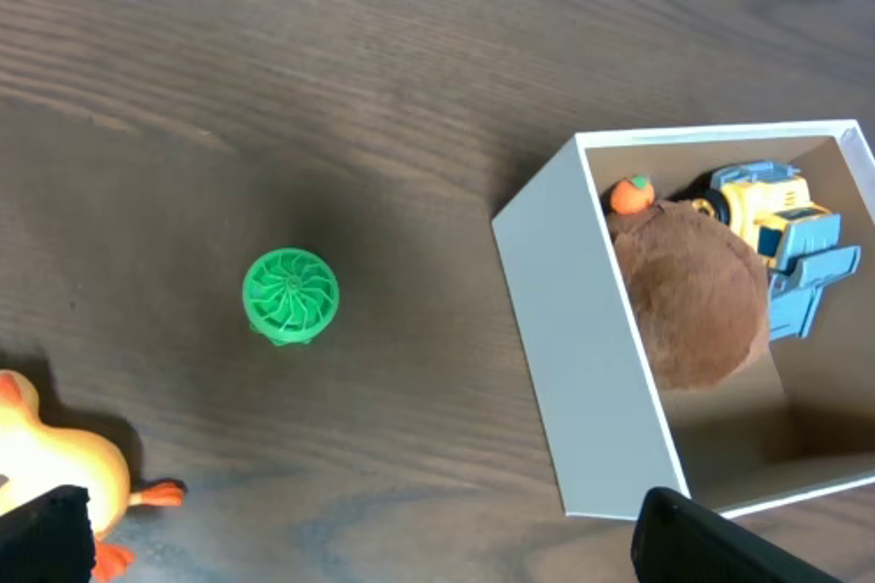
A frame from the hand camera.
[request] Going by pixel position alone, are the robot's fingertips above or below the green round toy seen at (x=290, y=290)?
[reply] Below
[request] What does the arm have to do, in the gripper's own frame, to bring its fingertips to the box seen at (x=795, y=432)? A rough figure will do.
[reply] Right by 11 inches, down by 6 inches, forward by 9 inches
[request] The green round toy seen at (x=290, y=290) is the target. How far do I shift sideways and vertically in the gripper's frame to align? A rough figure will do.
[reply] Left by 1 inch / down by 2 inches
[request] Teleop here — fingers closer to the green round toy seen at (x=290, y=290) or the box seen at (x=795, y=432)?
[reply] The green round toy
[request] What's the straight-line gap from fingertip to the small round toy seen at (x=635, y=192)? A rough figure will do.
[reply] 12 inches
